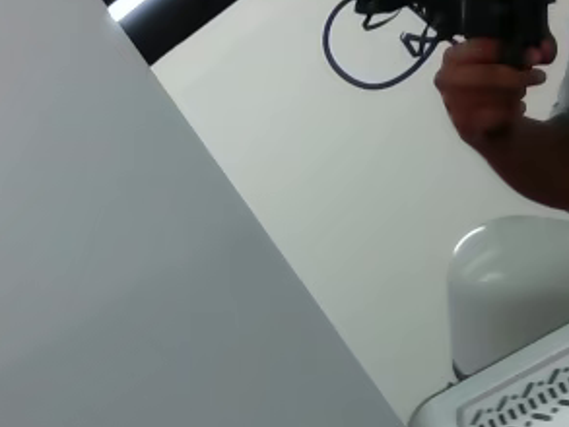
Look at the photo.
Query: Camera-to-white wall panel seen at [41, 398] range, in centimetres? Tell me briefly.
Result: Maybe 86.2 cm.
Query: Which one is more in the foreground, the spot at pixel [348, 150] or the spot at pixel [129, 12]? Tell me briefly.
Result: It's the spot at pixel [348, 150].
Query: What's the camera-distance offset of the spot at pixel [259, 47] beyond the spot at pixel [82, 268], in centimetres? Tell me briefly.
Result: Approximately 163.2 cm.
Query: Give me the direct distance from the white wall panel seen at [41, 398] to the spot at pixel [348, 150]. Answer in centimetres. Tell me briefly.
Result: Best guess: 155.7 cm.
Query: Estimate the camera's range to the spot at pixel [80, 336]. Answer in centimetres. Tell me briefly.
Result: Somewhere near 87.6 cm.
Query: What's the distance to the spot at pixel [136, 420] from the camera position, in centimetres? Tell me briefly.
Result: Estimated at 85.1 cm.
